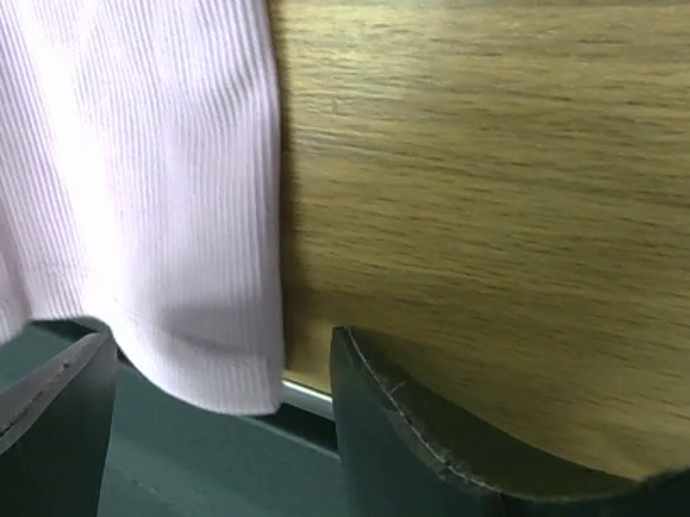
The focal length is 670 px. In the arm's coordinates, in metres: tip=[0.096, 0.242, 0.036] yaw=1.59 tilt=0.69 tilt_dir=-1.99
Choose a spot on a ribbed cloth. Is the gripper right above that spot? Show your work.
Ribbed cloth: at (29, 29)
Spot straight below the gripper: (243, 329)
Gap right in the picture ≈ -0.062 m
Gap up in the picture ≈ 0.058 m
Picture right, in the arm's axes = (cos(yaw), sin(yaw)) = (cos(1.59), sin(1.59)) = (-0.019, 1.000)
Picture up, in the arm's axes = (-sin(yaw), cos(yaw)) = (-1.000, -0.019)
Move = gap right * picture right + gap up * picture up = -0.062 * (-0.019, 1.000) + 0.058 * (-1.000, -0.019) = (-0.057, -0.063) m
Goal = tip + move = (0.096, 0.242) + (-0.057, -0.063) = (0.039, 0.179) m
Length of the move = sqrt((-0.057)^2 + (-0.063)^2) = 0.085 m
Lined up (within 0.02 m)? 0.085 >= 0.02, so no
